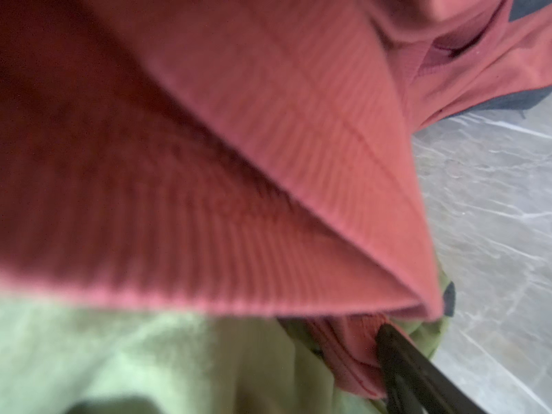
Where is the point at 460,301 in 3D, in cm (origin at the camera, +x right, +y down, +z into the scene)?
(10.1, 4.8, 12.8)

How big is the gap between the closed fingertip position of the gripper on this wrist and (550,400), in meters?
0.14

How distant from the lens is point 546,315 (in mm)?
116

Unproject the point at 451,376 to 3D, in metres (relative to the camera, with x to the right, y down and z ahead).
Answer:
(0.092, 0.083, 0.122)

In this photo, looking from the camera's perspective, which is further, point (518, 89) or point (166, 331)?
point (518, 89)

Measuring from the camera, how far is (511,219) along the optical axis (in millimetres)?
129

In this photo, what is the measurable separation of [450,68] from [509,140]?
60 millimetres

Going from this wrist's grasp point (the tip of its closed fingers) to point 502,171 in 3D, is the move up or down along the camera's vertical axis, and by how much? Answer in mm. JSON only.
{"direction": "up", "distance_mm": 69}

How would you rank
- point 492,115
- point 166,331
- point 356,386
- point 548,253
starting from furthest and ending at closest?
point 492,115, point 548,253, point 356,386, point 166,331

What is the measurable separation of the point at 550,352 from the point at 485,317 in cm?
2.7

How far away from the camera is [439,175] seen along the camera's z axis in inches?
5.67

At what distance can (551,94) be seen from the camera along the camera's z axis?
0.14 m

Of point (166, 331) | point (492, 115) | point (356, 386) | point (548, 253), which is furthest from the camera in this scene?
point (492, 115)

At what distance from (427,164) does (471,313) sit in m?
0.08

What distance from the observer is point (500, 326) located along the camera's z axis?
0.396ft

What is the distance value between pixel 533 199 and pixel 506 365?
3.27 inches

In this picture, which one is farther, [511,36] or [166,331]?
[511,36]

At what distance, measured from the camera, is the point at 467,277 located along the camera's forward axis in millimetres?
129

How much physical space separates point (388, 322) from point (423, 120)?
0.367 ft

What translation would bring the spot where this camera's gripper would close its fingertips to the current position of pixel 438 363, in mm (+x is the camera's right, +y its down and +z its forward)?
(88, 28, 30)

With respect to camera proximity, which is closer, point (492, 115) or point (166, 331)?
point (166, 331)

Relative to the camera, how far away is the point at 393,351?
8.1 centimetres

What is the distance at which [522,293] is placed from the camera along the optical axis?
121 millimetres

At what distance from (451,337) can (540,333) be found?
0.127ft

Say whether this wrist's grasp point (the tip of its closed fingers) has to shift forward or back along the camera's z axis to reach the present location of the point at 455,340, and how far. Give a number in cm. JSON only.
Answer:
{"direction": "forward", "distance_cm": 3.0}

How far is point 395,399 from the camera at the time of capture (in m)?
0.08

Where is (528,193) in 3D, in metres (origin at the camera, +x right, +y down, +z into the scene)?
(0.140, -0.007, 0.129)
